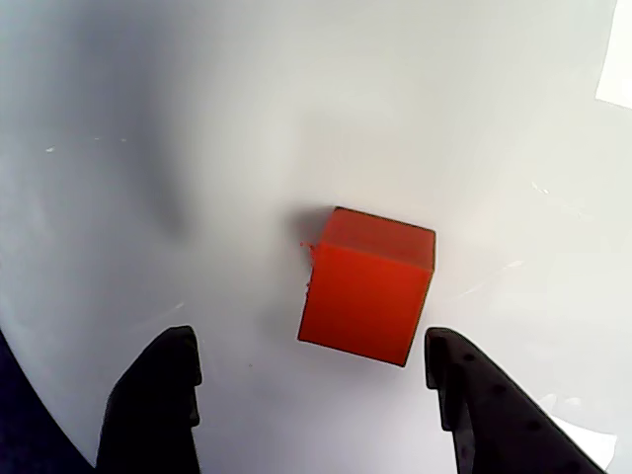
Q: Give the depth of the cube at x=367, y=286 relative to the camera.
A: 0.095 m
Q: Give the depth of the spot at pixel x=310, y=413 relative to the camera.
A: 0.120 m
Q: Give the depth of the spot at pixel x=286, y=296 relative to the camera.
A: 0.113 m
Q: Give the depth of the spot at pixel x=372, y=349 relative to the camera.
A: 0.098 m
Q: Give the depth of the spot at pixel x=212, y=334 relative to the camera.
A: 0.116 m
